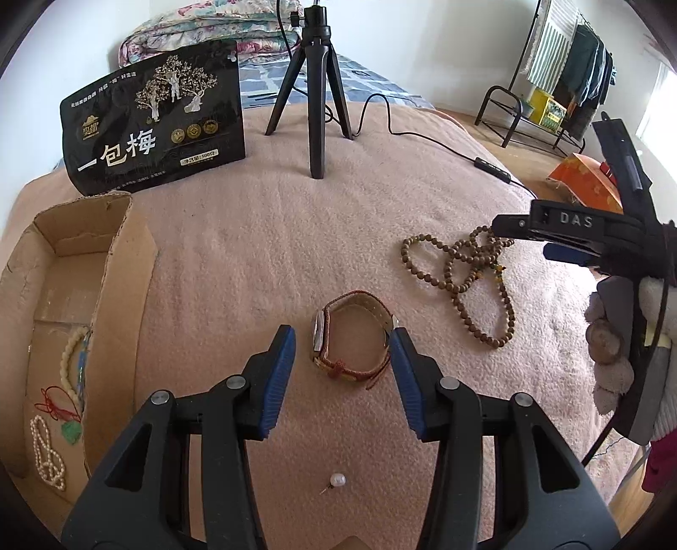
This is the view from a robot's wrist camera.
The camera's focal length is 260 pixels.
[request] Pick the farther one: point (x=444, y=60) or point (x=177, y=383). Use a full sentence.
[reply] For point (x=444, y=60) versus point (x=177, y=383), the deeper object is point (x=444, y=60).
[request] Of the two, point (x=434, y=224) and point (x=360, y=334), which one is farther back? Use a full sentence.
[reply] Depth comparison of point (x=434, y=224) and point (x=360, y=334): the farther is point (x=434, y=224).
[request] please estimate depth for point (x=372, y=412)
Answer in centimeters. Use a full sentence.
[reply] From the viewpoint of this photo, point (x=372, y=412) is 14.2 cm away.
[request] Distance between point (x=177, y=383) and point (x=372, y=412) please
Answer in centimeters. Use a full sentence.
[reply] The distance from point (x=177, y=383) to point (x=372, y=412) is 12.6 cm.
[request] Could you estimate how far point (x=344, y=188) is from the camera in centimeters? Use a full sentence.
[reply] The depth of point (x=344, y=188) is 27.0 cm.
